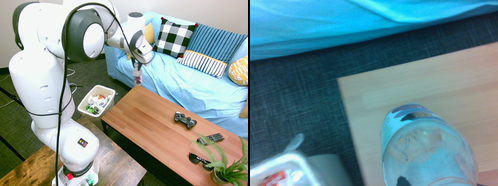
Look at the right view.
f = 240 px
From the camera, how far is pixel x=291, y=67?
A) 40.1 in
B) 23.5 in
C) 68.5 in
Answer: A)
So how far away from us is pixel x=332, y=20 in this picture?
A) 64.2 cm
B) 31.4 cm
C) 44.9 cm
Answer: A)
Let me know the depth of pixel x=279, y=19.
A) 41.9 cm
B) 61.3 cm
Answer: B)
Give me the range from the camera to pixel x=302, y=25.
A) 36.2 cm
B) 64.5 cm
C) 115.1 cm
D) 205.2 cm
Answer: B)
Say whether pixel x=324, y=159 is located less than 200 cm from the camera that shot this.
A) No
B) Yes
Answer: B)
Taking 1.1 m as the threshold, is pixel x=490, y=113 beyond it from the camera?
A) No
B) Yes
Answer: A)
